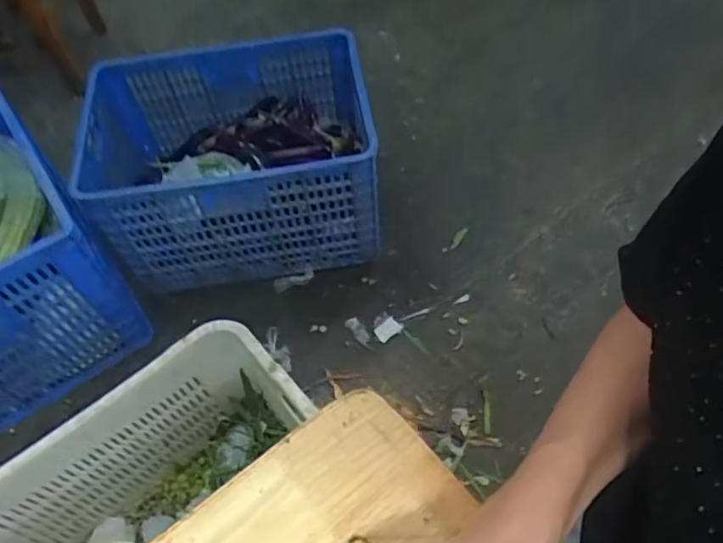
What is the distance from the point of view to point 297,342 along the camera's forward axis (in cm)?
126.4

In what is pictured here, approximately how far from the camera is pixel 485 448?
1123 mm

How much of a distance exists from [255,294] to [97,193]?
1.486ft

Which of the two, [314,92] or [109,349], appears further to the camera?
[314,92]

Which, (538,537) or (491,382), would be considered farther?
(491,382)

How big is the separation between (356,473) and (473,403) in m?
0.832

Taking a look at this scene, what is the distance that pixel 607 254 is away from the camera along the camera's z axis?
4.405 feet

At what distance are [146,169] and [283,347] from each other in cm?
64.9

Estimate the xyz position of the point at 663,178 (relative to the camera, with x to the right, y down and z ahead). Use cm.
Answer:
(77.8, -24.0, 149.2)

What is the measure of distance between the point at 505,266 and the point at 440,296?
0.587 feet

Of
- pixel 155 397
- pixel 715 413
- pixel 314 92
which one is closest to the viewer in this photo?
pixel 715 413

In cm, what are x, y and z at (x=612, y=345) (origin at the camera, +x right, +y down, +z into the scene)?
(17.5, 5.2, 40.3)

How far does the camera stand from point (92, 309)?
1157 millimetres

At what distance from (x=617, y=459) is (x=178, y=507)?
0.907m

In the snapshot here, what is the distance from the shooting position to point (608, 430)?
0.358m

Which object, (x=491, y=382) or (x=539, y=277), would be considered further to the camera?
(x=539, y=277)

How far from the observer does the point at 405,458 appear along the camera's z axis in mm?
401

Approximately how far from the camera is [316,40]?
1348mm

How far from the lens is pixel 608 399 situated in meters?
0.370

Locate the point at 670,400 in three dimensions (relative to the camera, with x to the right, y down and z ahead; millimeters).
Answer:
(178, 74, 334)

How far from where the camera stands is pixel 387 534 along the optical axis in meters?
0.374

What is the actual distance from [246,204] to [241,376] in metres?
0.351

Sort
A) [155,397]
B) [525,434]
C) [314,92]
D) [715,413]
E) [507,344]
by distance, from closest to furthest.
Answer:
1. [715,413]
2. [155,397]
3. [525,434]
4. [507,344]
5. [314,92]
